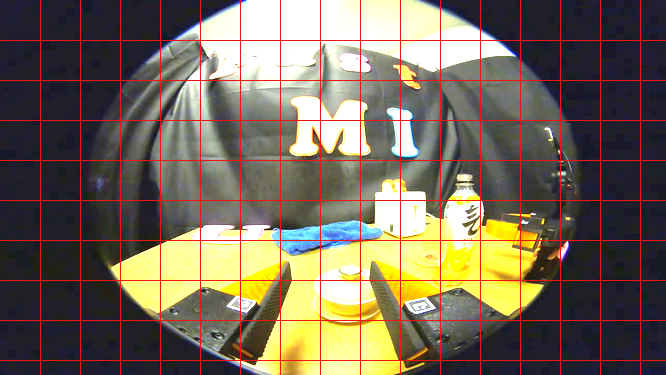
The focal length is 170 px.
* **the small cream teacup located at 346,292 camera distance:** 0.146 metres
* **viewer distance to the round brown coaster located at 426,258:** 0.316 metres
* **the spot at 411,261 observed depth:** 0.325 metres
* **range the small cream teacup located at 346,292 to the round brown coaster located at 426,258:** 0.272 metres
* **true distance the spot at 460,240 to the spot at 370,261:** 0.231 metres
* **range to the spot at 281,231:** 0.509 metres
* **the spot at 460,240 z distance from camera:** 0.181 metres
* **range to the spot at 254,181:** 0.691 metres
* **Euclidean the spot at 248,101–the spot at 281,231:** 0.716 metres
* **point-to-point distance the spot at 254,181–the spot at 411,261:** 0.695 metres
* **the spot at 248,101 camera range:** 0.643 metres
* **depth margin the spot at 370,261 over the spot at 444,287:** 0.175 metres
